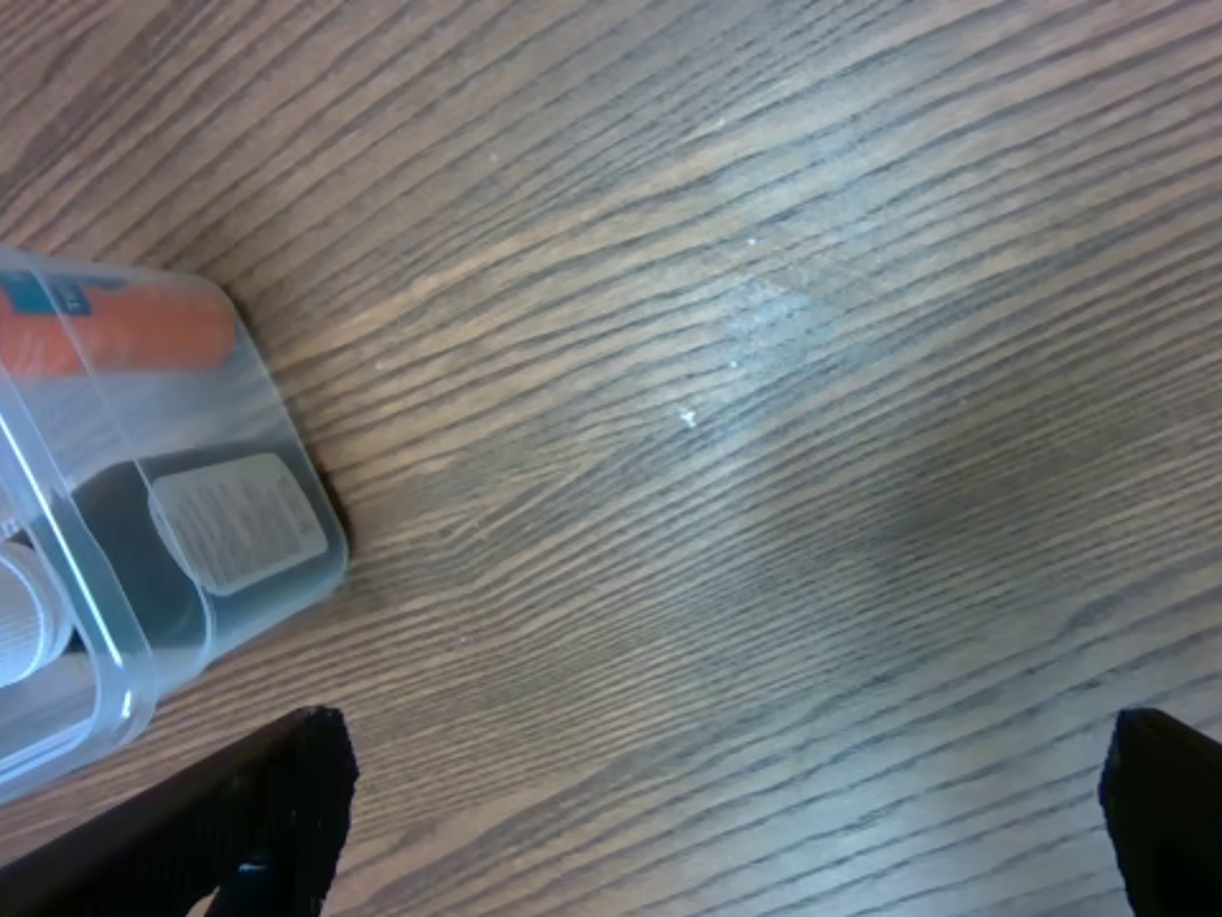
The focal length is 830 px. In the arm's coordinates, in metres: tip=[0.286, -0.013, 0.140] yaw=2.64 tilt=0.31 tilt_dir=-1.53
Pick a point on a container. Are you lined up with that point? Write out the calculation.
Container: at (62, 666)
Spot straight below the gripper: (802, 492)
Gap right in the picture ≈ -0.157 m
Gap up in the picture ≈ -0.027 m
Picture right, in the arm's axes = (cos(yaw), sin(yaw)) = (cos(2.64), sin(2.64)) = (-0.877, 0.481)
Picture up, in the arm's axes = (-sin(yaw), cos(yaw)) = (-0.481, -0.877)
Move = gap right × picture right + gap up × picture up = -0.157 × (-0.877, 0.481) + (-0.027) × (-0.481, -0.877) = (0.151, -0.052) m
Goal = tip + move = (0.286, -0.013) + (0.151, -0.052) = (0.437, -0.065) m
Length of the move = √(0.151² + (-0.052)²) = 0.160 m
Lined up (within 0.02 m)? 0.160 ≥ 0.02, so no
